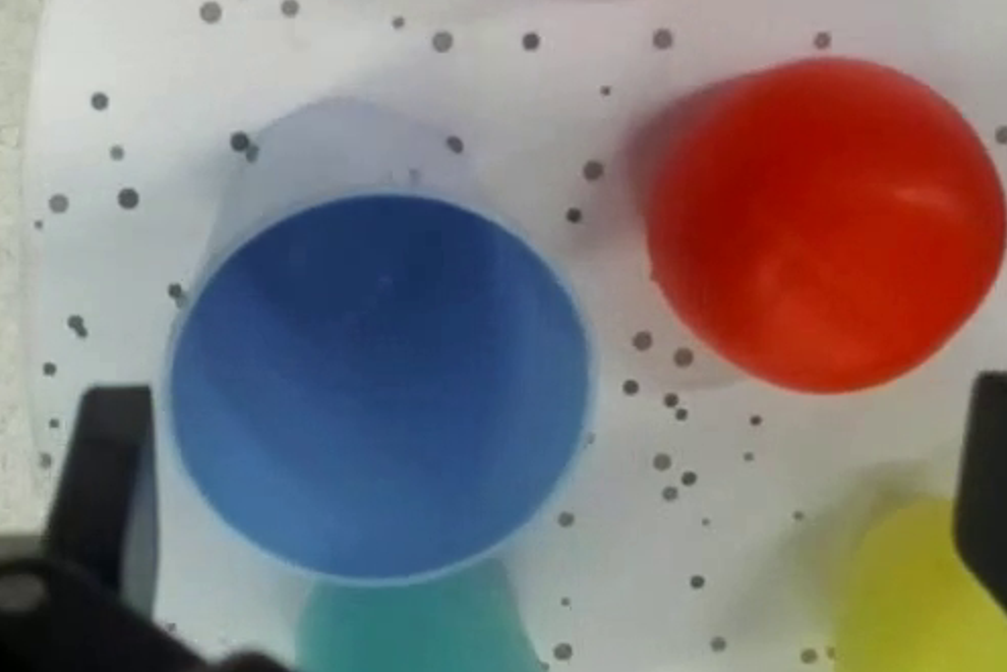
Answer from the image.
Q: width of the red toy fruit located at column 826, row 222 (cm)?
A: 4.5 centimetres.
